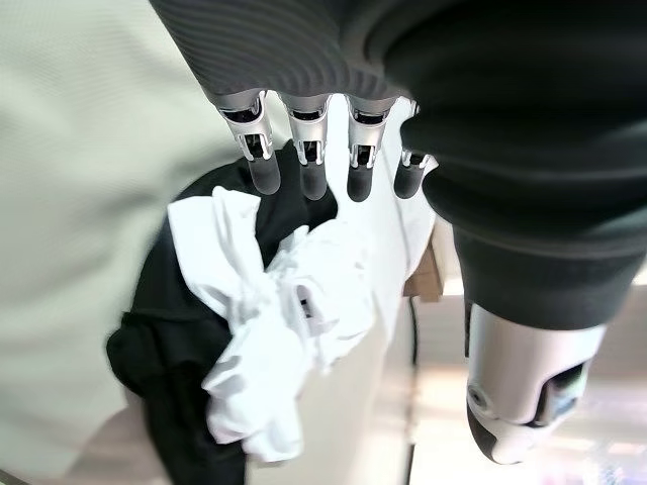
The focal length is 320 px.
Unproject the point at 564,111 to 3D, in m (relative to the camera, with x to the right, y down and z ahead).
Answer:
(0.035, -0.023, 0.048)

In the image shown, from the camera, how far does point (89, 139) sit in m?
0.241

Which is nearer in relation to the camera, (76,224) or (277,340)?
(76,224)

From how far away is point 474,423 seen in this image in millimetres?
116

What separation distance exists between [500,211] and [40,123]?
0.296m

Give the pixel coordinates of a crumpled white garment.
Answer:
(272, 322)

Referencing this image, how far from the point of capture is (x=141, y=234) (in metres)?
0.267

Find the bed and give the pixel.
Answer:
(70,152)

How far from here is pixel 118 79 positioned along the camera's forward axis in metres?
0.261

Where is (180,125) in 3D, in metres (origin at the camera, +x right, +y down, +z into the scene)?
(-0.147, -0.132, 0.303)

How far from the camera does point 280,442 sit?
33.6 cm

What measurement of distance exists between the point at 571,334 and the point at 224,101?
110 millimetres

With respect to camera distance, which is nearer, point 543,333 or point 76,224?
point 543,333

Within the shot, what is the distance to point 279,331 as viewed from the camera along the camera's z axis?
0.317 metres

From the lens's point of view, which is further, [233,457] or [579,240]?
[233,457]

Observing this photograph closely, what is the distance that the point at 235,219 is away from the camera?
0.302 m

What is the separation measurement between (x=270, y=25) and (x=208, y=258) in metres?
0.252

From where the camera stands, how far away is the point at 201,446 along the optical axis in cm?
30.0

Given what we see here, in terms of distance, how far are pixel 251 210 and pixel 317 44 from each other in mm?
261
